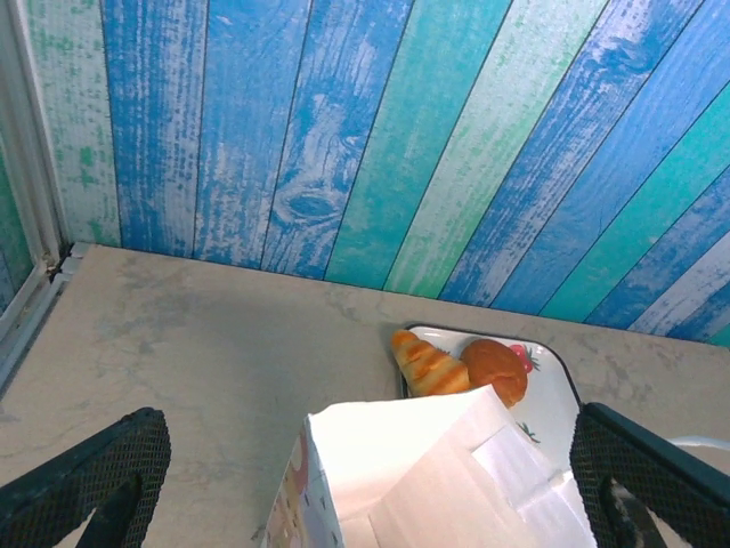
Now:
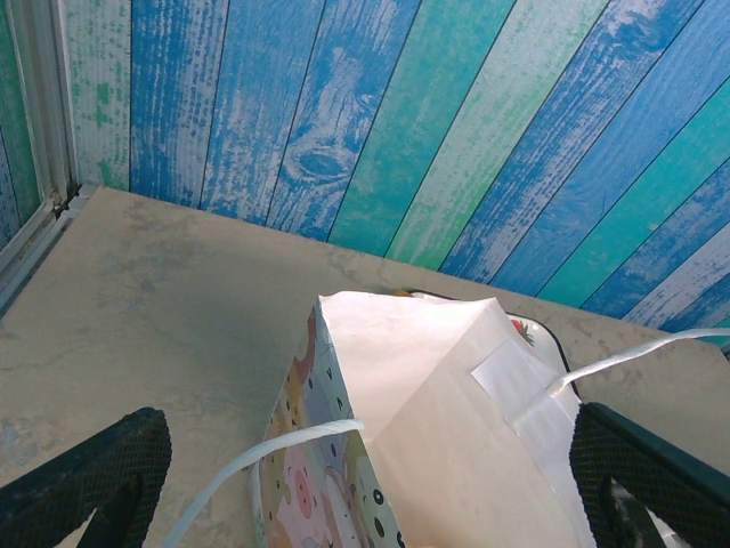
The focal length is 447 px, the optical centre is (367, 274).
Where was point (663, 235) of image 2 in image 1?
[663, 247]
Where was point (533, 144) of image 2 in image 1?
[524, 170]
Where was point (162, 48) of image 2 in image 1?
[141, 109]
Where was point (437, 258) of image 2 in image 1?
[436, 286]
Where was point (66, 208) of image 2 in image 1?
[60, 270]
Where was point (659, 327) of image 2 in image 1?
[666, 333]
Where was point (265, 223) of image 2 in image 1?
[260, 265]
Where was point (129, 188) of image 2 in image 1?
[121, 244]
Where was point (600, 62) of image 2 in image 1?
[587, 87]
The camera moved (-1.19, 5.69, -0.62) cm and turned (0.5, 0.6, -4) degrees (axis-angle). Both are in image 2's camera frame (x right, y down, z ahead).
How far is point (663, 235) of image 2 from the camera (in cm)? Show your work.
In image 1: (663, 247)
Lens distortion: small
With the camera's turn undone = (663, 247) rotated by (-0.5, -0.6, 4) degrees = (657, 271)
Parallax in y = 271 - 235 = 36 px
Pixels from centre = 271 - 274 = -3 px
Depth = (focal length * move down - pixels from centre * move ahead) / parallax = (447 * 5.69 - (-3) * (-0.62)) / 36 = (2543.43 - 1.86) / 36 = 2541.57 / 36 = 70.6 cm
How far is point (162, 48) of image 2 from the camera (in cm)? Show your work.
In image 1: (141, 109)
Lens distortion: small
With the camera's turn undone = (141, 109) rotated by (-0.5, -0.6, 4) degrees = (148, 97)
Parallax in y = 97 - 48 = 49 px
Pixels from centre = 97 - 274 = -177 px
Depth = (focal length * move down - pixels from centre * move ahead) / parallax = (447 * 5.69 - (-177) * (-0.62)) / 49 = (2543.43 - 109.74) / 49 = 2433.69 / 49 = 49.7 cm
